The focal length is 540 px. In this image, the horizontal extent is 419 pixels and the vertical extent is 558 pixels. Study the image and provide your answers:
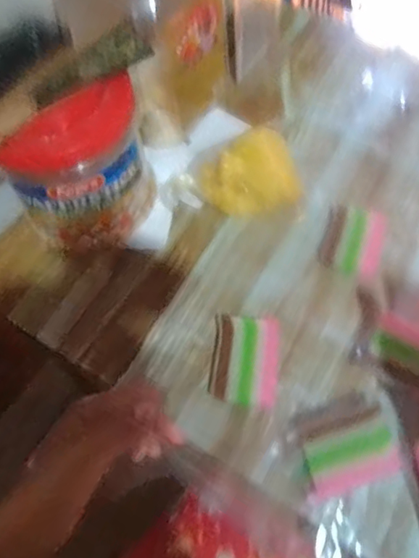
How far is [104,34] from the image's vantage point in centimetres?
45.6

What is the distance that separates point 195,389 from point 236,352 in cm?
5.0

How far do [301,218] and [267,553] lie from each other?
34.1 cm

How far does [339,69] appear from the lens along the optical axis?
2.293 feet

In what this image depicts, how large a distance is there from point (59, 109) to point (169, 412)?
0.279 metres

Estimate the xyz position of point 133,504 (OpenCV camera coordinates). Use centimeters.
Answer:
(-8.7, 26.8, 72.6)

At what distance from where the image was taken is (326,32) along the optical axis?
73.6 cm

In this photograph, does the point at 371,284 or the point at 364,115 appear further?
the point at 364,115

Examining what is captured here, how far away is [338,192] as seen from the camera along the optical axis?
601mm

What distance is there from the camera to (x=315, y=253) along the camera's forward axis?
566 mm

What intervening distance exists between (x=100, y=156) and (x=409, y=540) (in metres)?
0.409

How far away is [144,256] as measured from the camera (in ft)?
1.897

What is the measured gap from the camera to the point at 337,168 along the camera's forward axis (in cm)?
62.1

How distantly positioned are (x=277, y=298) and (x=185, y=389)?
0.125 m

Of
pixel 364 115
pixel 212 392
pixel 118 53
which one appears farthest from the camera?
pixel 364 115

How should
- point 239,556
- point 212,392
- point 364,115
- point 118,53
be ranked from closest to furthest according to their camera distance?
point 118,53 → point 212,392 → point 239,556 → point 364,115

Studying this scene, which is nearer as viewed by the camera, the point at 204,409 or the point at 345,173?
the point at 204,409

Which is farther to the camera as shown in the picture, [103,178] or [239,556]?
[239,556]

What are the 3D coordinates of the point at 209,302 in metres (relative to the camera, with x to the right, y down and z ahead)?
(0.002, 0.022, 0.555)

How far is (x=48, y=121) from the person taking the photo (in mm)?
455

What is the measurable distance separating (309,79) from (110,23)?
32.7cm

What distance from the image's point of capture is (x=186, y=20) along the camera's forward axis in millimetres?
517

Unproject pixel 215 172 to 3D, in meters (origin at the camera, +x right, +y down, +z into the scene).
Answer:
(0.007, -0.117, 0.584)
